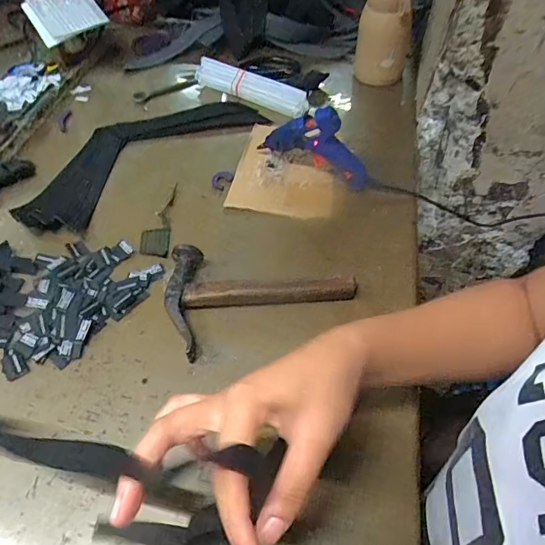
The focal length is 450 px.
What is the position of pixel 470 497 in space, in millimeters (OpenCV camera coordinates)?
(116, 132, 266)

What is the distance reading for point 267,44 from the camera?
800 mm

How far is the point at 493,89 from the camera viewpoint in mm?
514

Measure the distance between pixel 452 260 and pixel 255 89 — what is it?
0.405 metres

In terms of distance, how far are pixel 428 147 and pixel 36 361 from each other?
1.868 ft

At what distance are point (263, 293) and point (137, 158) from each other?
11.01 inches

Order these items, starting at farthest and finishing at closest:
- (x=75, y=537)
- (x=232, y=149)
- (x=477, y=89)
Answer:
1. (x=232, y=149)
2. (x=477, y=89)
3. (x=75, y=537)

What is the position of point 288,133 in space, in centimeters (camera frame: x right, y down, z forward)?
(1.8, -16.3, 53.1)

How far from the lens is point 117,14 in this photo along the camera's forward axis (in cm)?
87.0

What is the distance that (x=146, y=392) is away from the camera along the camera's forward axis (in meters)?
0.402

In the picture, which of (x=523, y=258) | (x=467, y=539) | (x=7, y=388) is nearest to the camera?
(x=467, y=539)

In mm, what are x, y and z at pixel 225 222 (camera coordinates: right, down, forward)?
(-55, -60, 539)

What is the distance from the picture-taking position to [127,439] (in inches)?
14.82

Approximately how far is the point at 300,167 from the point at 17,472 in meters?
0.446

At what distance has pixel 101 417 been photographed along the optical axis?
1.278 ft

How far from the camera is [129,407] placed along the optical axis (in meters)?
0.394

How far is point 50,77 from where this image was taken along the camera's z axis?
70.1cm

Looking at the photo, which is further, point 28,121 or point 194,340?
point 28,121

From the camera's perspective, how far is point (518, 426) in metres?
0.246

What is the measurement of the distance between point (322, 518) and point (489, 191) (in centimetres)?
47.7

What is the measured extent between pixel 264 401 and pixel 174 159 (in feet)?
1.407

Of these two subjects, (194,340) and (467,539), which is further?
(194,340)

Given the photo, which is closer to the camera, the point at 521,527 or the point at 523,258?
the point at 521,527
